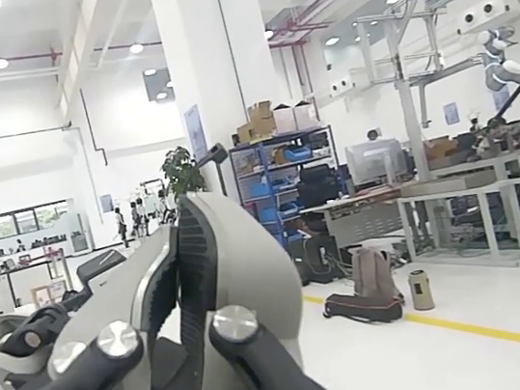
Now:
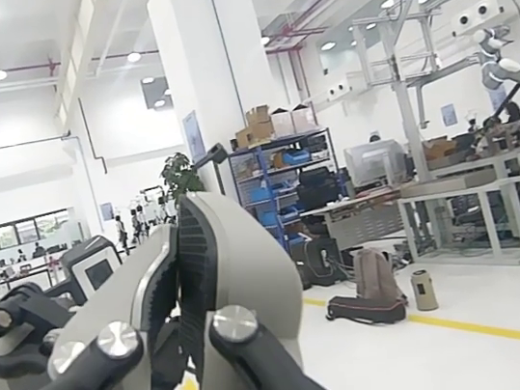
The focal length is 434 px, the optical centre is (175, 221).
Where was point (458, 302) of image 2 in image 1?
[455, 303]
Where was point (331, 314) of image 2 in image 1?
[328, 311]
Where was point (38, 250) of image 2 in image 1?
[37, 240]
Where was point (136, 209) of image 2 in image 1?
[136, 202]
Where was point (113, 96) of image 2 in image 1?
[115, 87]
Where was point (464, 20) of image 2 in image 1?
[469, 18]
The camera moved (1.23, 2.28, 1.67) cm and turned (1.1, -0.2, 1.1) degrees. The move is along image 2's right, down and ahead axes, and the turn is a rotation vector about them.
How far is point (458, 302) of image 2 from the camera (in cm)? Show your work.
Same point in image 1: (455, 303)
Lens distortion: small
Corrected for the turn = (455, 303) rotated by (-1.1, 0.2, -1.1) degrees = (460, 306)
Shift in y = 306 − 302 = 4 px, too small to triangulate
Estimated depth ≈ 275.1 cm
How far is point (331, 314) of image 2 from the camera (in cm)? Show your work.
Same point in image 1: (328, 311)
Lens distortion: small
Corrected for the turn = (328, 311) rotated by (-1.1, 0.2, -1.1) degrees = (332, 317)
Shift in y = 317 − 314 = 3 px, too small to triangulate
Estimated depth ≈ 310.9 cm
